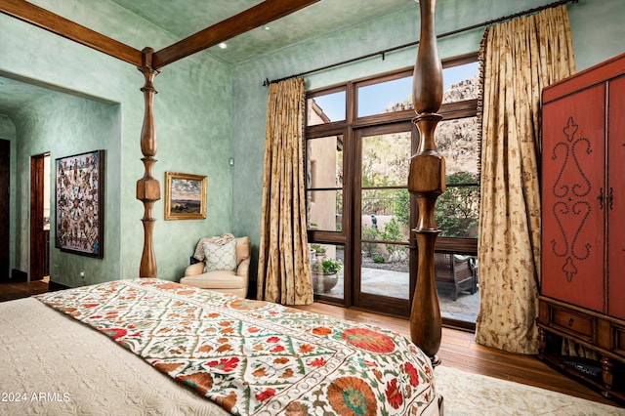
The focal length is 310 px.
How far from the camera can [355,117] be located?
3.74 m

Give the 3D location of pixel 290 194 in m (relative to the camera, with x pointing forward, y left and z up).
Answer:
(3.96, 0.28, 0.17)

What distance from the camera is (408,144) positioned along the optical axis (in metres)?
3.47

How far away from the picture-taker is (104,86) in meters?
3.38

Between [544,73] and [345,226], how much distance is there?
2365 millimetres

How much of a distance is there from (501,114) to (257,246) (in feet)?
10.9

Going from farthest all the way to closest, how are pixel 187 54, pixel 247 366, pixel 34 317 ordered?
pixel 187 54 > pixel 34 317 > pixel 247 366

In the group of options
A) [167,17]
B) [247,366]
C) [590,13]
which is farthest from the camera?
[167,17]

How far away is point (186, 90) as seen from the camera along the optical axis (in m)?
4.17

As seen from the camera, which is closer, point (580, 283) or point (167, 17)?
point (580, 283)

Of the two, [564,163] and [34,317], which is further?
[564,163]

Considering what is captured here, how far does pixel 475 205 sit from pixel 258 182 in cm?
279

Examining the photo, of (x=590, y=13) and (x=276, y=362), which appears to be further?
(x=590, y=13)

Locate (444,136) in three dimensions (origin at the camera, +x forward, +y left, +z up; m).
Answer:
(3.27, -1.40, 0.76)

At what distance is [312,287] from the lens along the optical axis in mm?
4070

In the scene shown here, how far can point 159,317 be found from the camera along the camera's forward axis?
48.1 inches

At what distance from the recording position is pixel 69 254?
433 centimetres

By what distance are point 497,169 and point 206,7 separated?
345 centimetres

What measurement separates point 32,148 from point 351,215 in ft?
18.0

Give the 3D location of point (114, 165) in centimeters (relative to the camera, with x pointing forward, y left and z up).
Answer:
(363, 232, 50)

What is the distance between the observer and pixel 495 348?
267cm

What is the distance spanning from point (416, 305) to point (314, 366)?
62 centimetres

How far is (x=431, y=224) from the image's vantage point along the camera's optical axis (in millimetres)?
1287
